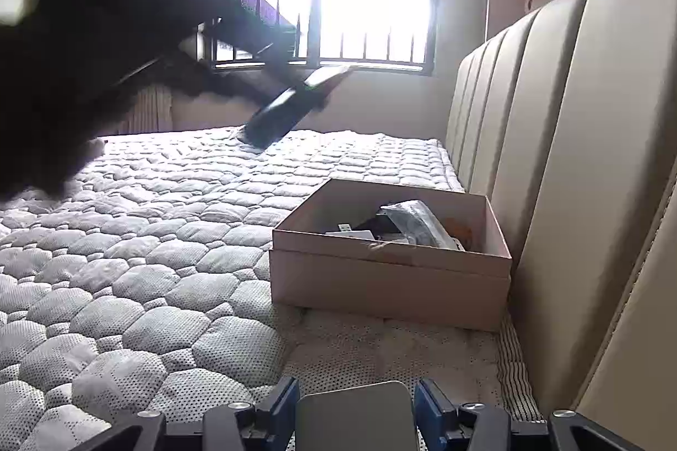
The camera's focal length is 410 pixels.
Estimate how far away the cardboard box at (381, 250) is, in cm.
33.0
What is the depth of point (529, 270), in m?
0.335
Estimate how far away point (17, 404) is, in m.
0.203
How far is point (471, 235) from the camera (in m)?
0.487
